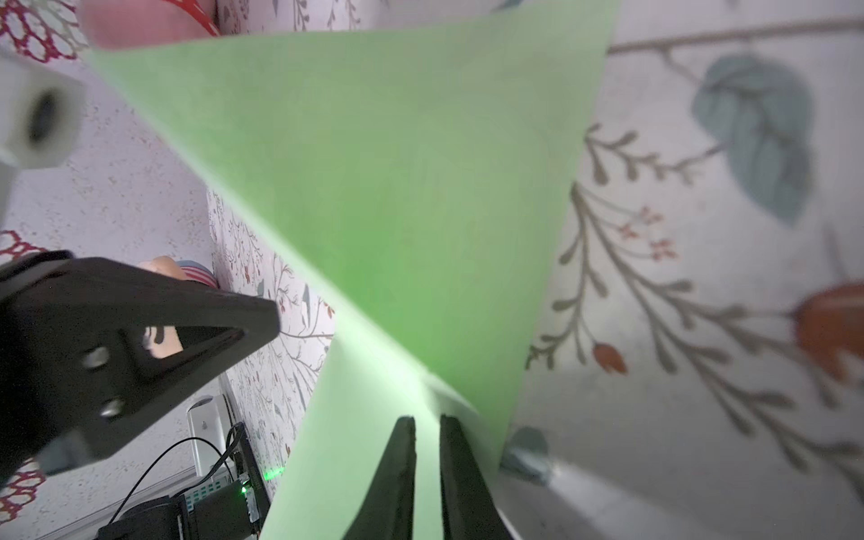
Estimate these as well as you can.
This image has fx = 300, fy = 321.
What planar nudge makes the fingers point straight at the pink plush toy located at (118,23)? Left 17.4 centimeters / up 12.4 centimeters
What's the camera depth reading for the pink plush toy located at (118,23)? ~17.1 centimeters
